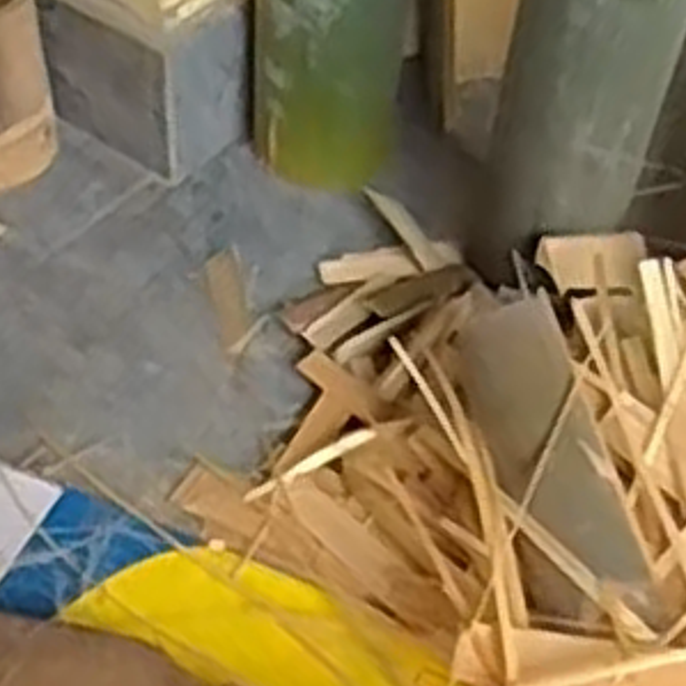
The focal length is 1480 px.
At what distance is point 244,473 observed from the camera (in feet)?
2.50

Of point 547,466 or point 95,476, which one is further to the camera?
point 95,476

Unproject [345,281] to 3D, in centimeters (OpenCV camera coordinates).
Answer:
(0.1, -3.6, 86.3)

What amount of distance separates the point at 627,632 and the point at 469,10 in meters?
0.44

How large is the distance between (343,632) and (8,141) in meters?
0.39

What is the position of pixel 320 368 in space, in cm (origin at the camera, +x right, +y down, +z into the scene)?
(-1.3, 1.4, 81.5)

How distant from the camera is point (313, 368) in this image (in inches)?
32.10

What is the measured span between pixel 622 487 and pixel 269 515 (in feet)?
0.57

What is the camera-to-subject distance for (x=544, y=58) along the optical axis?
72.9 centimetres

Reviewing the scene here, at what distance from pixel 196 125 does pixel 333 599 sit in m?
0.35

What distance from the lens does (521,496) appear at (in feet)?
2.25

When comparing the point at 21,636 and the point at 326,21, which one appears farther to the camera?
the point at 326,21

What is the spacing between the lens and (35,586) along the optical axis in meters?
0.70

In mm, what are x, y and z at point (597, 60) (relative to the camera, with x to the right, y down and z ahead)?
(125, -138, 718)

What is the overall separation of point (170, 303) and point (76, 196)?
0.12 meters

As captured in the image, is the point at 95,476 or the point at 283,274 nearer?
the point at 95,476

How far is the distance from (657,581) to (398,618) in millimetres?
124

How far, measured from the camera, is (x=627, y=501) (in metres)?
0.68

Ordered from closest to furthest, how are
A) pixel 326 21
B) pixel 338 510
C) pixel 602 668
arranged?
pixel 602 668 < pixel 338 510 < pixel 326 21

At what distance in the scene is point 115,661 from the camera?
0.65 metres

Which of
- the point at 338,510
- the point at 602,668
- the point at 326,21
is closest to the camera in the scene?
the point at 602,668

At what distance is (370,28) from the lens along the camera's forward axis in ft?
2.82

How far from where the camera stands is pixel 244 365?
0.82m
